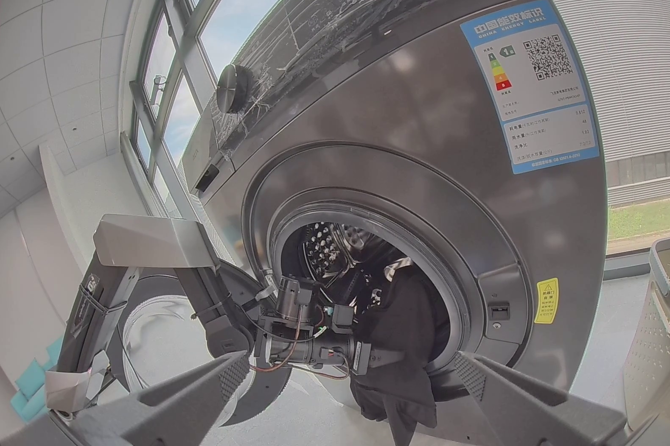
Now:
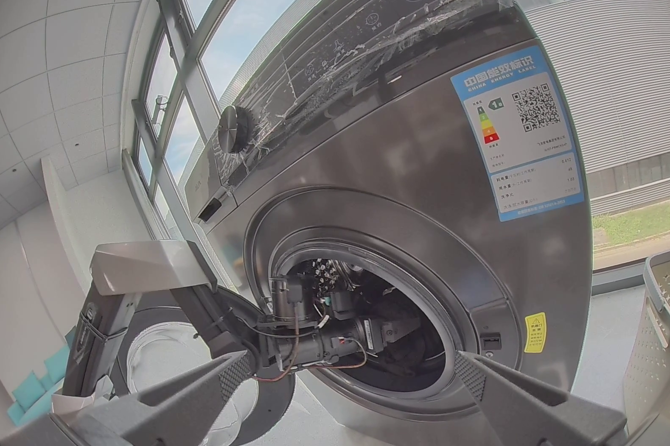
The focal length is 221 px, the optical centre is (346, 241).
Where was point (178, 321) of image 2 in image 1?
[177, 294]
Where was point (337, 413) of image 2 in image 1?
[336, 392]
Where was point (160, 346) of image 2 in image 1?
[159, 325]
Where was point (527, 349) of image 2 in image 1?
[537, 319]
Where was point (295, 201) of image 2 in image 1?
[297, 160]
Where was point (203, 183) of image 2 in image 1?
[202, 152]
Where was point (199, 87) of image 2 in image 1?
[198, 66]
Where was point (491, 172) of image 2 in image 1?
[504, 120]
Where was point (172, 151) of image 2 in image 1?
[172, 134]
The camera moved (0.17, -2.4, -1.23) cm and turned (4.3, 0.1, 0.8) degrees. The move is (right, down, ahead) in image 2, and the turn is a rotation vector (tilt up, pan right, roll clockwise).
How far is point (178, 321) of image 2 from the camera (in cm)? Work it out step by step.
Match in image 1: (177, 294)
Lens distortion: too large to triangulate
Depth by eye: about 34.7 cm
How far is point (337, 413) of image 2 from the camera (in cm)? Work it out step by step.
Match in image 1: (336, 392)
Lens distortion: too large to triangulate
Depth by eye: about 54.6 cm
